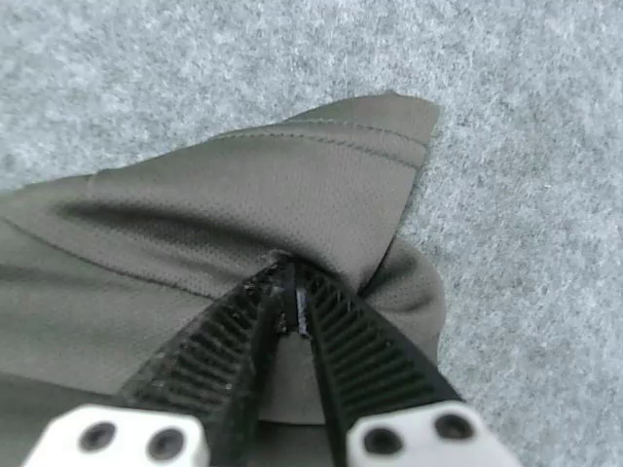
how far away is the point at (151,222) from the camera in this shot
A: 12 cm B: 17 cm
A: 12 cm
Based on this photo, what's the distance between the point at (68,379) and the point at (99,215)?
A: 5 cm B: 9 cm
A: 5 cm
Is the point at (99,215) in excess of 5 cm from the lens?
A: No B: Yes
B: Yes
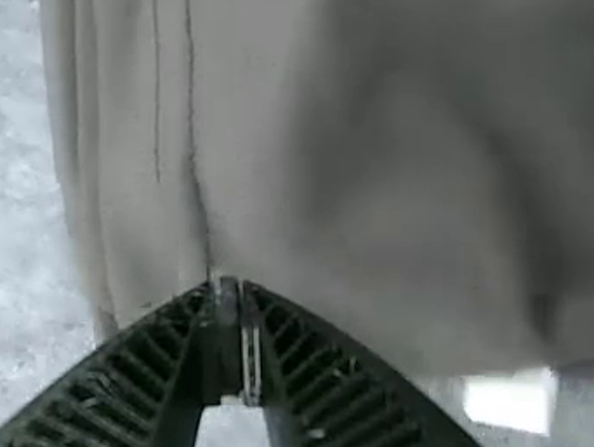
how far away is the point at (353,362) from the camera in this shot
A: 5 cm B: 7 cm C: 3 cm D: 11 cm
D: 11 cm
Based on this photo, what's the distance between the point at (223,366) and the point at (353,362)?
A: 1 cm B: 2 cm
B: 2 cm
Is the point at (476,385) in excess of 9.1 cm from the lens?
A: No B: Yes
B: Yes
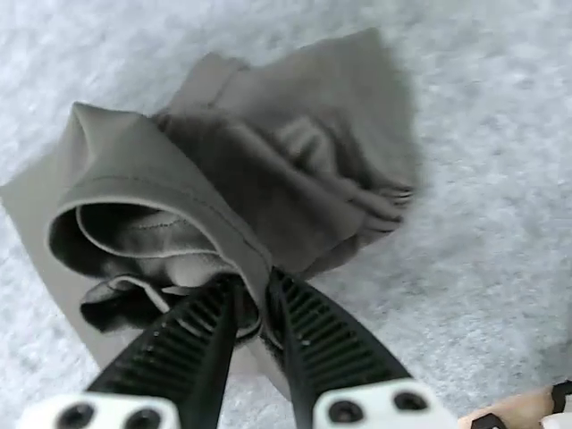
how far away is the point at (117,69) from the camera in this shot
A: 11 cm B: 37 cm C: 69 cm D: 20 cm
D: 20 cm
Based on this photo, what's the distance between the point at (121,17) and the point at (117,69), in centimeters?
2 cm
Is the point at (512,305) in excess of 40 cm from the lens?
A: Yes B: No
B: No
